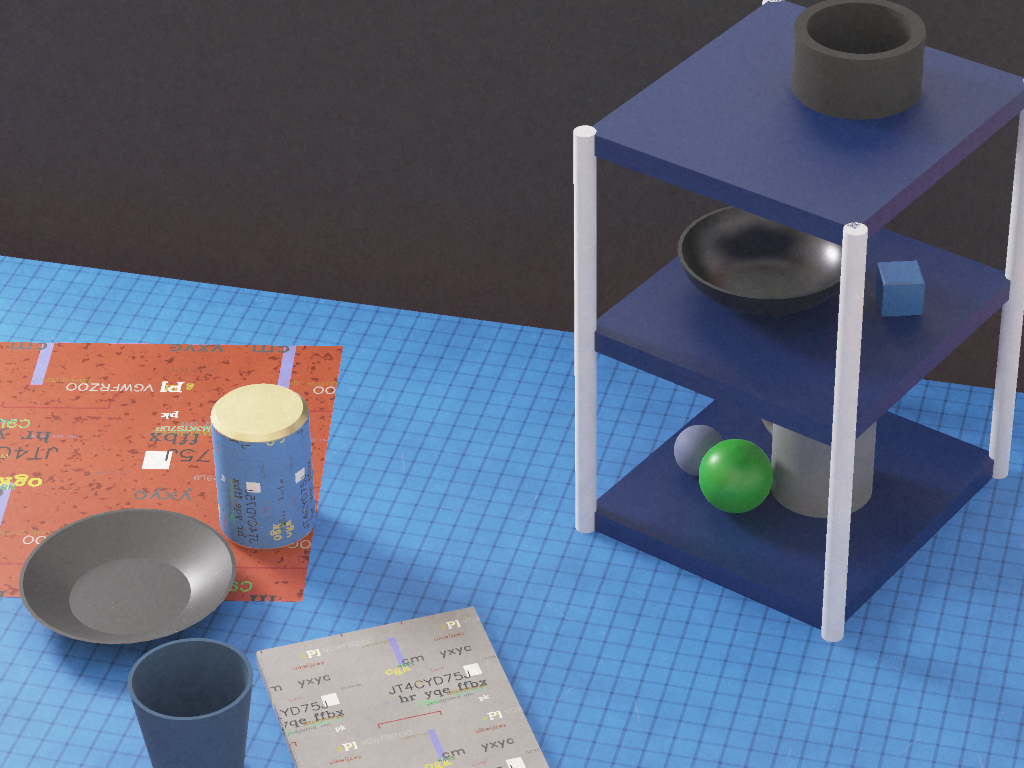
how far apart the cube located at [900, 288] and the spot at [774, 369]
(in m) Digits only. 0.12
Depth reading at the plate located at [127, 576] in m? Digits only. 2.32
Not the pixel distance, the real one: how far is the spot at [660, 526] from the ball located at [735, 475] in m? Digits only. 0.07
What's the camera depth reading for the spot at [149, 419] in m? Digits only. 2.50
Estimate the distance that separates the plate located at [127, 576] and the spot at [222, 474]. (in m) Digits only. 0.11
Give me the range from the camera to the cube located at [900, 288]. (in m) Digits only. 2.26
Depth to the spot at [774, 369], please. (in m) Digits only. 2.22
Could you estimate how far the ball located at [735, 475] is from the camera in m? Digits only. 2.32
